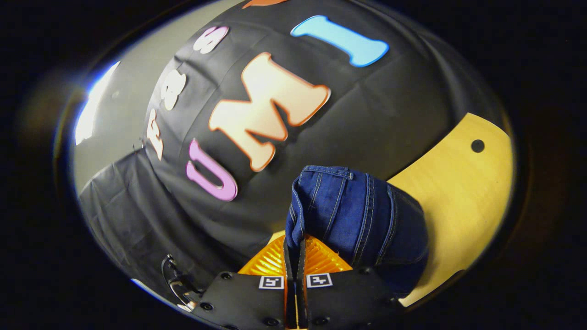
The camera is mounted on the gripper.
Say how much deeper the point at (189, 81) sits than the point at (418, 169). 4.0 inches more distance.
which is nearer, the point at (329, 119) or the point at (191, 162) It looks like the point at (329, 119) is nearer.
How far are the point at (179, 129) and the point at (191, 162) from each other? They're about 7.5 inches apart.
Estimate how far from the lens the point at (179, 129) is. 19.6 inches or so.
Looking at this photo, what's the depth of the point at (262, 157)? That's 18.4 inches.
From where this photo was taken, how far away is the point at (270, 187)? Approximately 20.4 inches.
